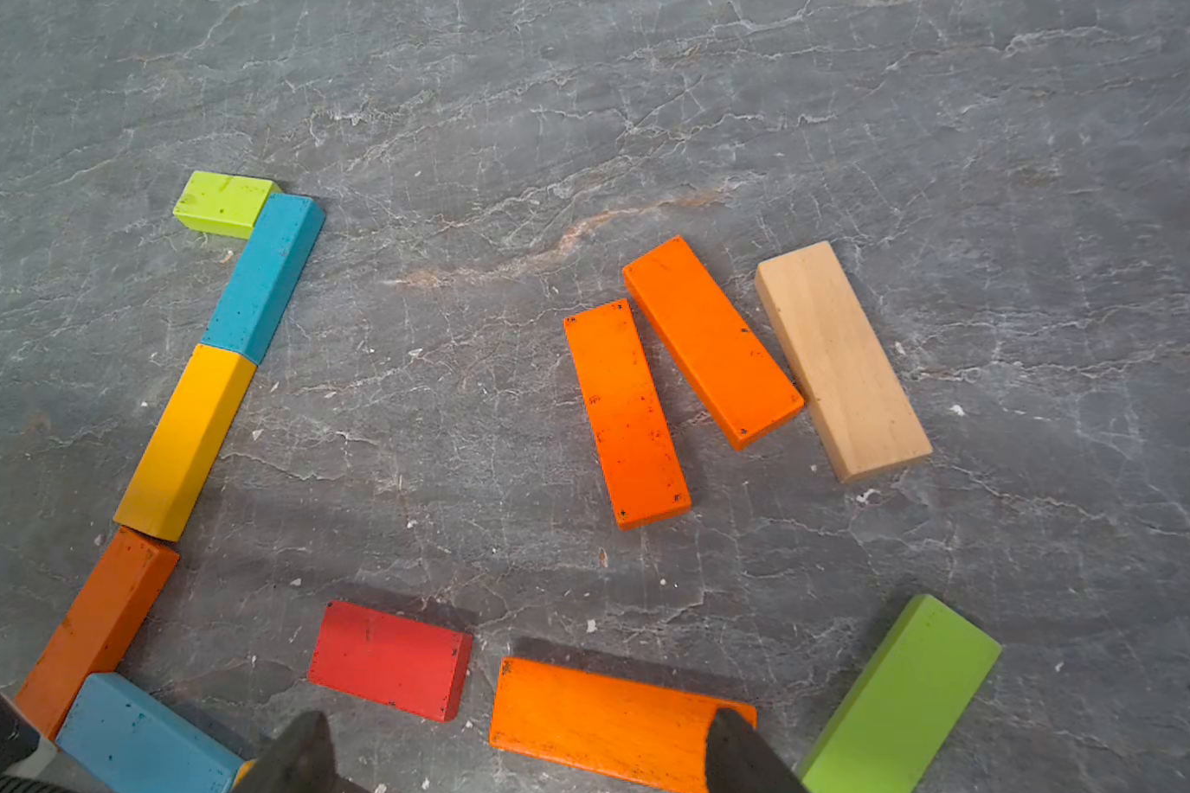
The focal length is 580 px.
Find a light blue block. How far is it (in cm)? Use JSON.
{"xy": [266, 275], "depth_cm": 31.0}
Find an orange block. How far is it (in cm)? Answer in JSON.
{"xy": [750, 397], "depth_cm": 22.9}
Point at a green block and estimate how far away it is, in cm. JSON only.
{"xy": [911, 693], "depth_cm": 18.7}
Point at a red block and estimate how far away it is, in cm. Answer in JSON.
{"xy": [392, 661], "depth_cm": 22.7}
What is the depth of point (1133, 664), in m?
0.19
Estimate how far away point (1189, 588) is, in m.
0.19
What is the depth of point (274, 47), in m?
0.40
